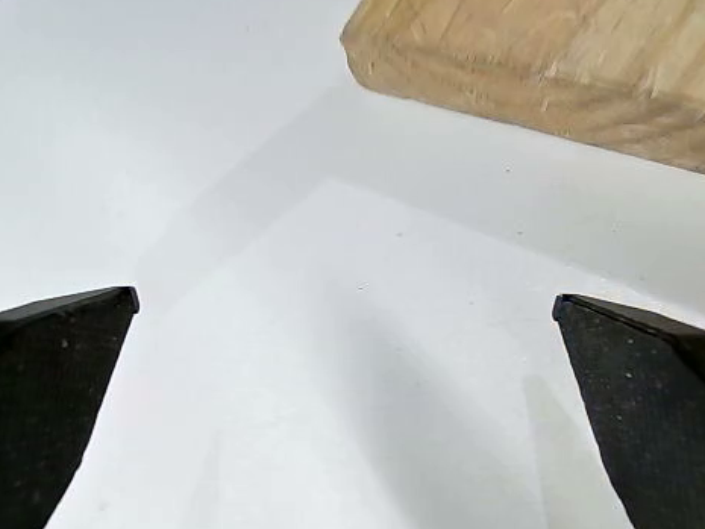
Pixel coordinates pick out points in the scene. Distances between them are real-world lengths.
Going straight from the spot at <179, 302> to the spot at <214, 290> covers 15 millimeters.
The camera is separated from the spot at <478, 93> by 138 millimeters.
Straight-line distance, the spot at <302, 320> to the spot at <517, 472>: 73 millimeters.
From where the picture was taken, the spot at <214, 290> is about 162 millimeters away.
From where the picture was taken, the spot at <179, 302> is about 166 millimeters away.
